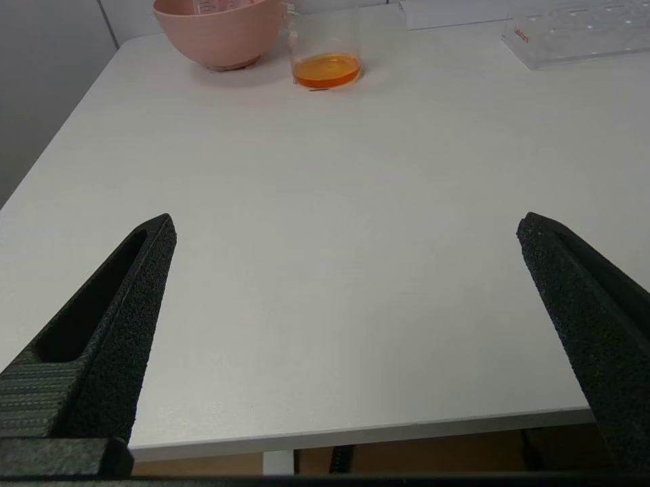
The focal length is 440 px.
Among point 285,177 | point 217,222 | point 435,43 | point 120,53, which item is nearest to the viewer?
point 217,222

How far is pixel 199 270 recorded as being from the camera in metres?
0.29

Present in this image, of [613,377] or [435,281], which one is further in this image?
[435,281]

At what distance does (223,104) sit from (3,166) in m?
0.61

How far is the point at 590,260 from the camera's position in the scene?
97 millimetres

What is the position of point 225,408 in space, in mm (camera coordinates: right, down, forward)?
(-51, 84, 222)

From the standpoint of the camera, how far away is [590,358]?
9.0 cm

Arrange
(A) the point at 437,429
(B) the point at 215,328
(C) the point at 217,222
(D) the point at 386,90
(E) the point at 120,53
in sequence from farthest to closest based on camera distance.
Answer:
1. (E) the point at 120,53
2. (D) the point at 386,90
3. (C) the point at 217,222
4. (B) the point at 215,328
5. (A) the point at 437,429

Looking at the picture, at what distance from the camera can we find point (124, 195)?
14.04 inches

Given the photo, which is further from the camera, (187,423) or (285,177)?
(285,177)

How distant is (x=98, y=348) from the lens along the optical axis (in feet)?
0.25

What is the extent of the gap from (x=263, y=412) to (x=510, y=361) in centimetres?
12.8

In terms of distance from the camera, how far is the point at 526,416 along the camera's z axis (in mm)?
207

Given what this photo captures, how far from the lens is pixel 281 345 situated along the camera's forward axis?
24.5 cm

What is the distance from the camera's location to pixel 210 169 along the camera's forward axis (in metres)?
0.37

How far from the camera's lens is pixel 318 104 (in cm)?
42.4

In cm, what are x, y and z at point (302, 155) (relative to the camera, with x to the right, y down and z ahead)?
(-1.9, -7.5, 36.9)

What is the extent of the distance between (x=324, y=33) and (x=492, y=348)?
1.094ft

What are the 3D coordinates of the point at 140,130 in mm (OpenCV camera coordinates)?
(-182, -111, 424)

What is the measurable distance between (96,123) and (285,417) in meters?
0.38

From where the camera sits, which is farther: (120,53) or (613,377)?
(120,53)

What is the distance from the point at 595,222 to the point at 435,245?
105mm

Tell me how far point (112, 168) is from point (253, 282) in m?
0.20
